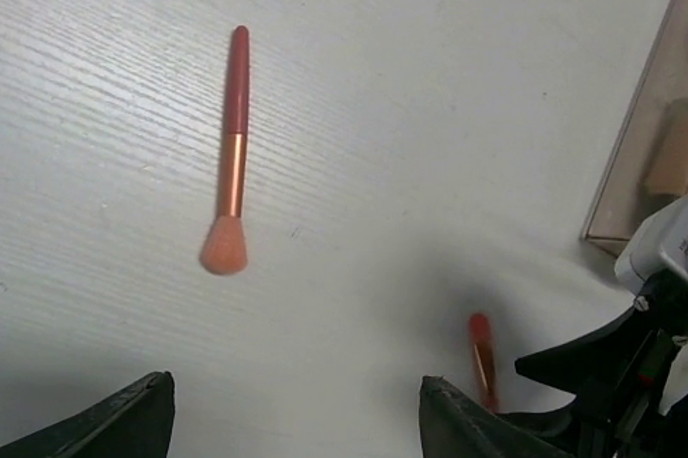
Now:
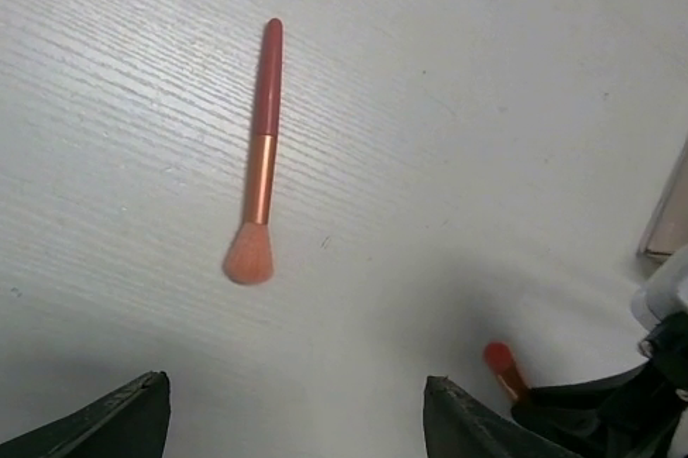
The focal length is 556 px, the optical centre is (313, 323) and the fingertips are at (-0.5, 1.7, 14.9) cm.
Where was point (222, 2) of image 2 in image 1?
[191, 10]
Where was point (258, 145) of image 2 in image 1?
[230, 144]
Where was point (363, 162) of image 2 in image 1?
[326, 158]
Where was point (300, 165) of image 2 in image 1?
[268, 161]
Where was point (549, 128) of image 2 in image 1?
[495, 125]
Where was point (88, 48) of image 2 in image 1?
[66, 54]
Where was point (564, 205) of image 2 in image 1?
[513, 195]
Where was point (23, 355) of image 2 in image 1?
[9, 346]
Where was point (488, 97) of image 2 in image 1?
[440, 97]
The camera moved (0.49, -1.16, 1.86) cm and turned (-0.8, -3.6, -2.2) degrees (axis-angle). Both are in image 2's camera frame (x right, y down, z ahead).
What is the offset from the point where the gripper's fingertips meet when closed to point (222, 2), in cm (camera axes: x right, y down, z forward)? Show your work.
Match in image 1: (191, 10)
Lens distortion: small, but the parallax is too slight for a reliable depth
Estimated depth ≈ 23.8 cm
Right of the camera ≈ -4.0 cm
Down from the camera ≈ -14.0 cm
From the fingertips = (right, down, depth) − fingertips = (-4.0, -14.0, 23.8) − (-0.5, 1.7, 14.9) = (-3.5, -15.7, 8.9) cm
Is that point where the fingertips would close? no
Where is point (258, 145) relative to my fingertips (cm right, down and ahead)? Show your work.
Match in image 1: (230, 144)
Lens distortion: small
Corrected for the turn = (230, 144) rotated by (0.8, 3.6, 2.2) degrees = (272, 134)
Disparity in x = 272 − 258 = 14 px
Pixels from centre = 272 − 313 = -41 px
Depth = (focal length × move right − pixels from centre × move ahead) / disparity = (556 × 0.49 − (-41) × 1.86) / 14 = (272.44 − (-76.26)) / 14 = 348.7 / 14 = 24.9 cm
Right of the camera = (x − centre x) × depth / focal length = (258 − 313) × 24.9 / 556 = -2.5 cm
Down from the camera = (y − centre y) × depth / focal length = (145 − 323) × 24.9 / 556 = -8.0 cm
From the fingertips = (right, down, depth) − fingertips = (-2.5, -8.0, 24.9) − (-0.5, 1.7, 14.9) = (-2.0, -9.7, 10.0) cm
Is that point where the fingertips would close? no
